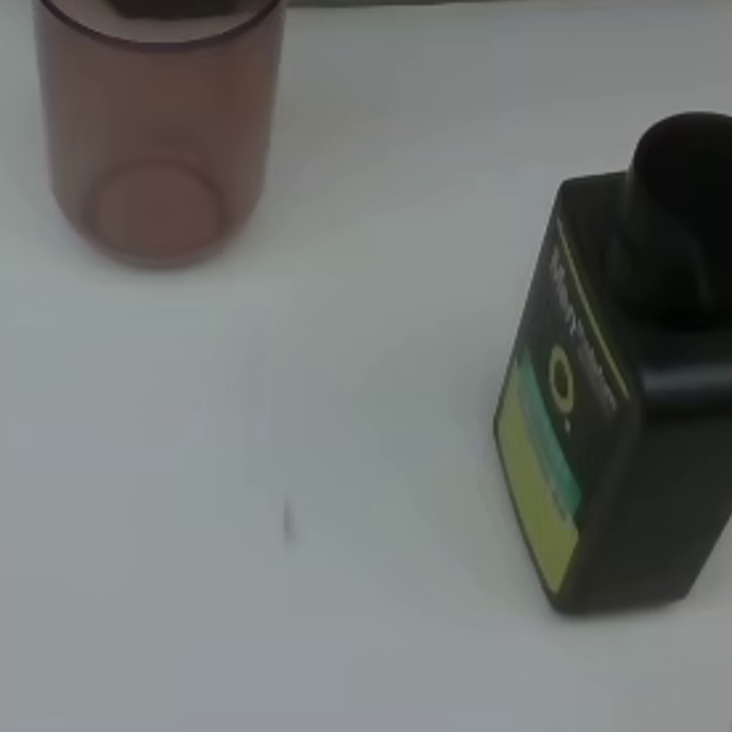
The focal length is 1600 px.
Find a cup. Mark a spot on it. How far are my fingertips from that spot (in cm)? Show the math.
Where the fingertips would meet: pixel (237, 635), depth ≈ 12.4 cm
Cup: pixel (157, 72), depth ≈ 40.3 cm
Forward = object depth − fingertip depth = 40.3 − 12.4 = 27.9 cm
Right of the fingertips ≈ -1.2 cm
Down from the fingertips ≈ -7.3 cm
Total distance = √(forward² + right² + down²) = √(27.9² + (-1.2)² + (-7.3)²) = 28.9 cm
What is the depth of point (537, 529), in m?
0.406
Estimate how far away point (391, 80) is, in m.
0.527
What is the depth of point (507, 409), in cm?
42.0
